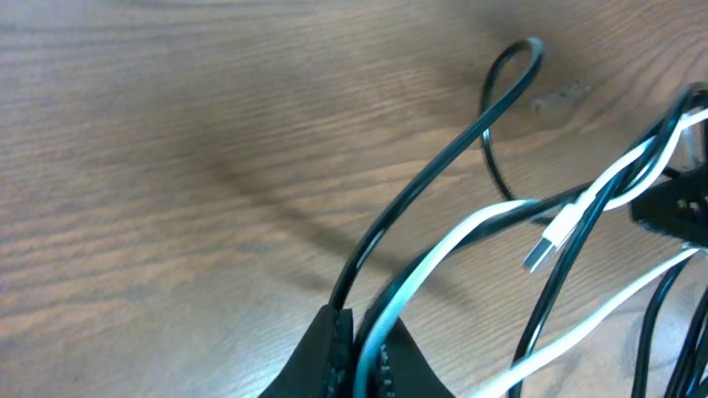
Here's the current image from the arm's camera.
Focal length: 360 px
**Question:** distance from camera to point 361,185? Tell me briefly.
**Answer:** Approximately 29.9 centimetres.

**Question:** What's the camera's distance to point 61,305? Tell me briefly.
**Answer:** Approximately 23.3 centimetres.

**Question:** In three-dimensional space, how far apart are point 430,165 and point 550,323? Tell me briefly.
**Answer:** 17.4 centimetres

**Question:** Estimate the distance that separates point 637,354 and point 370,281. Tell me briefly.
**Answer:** About 26.1 centimetres, straight-line.

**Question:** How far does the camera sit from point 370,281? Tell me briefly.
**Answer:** 28.3 centimetres.

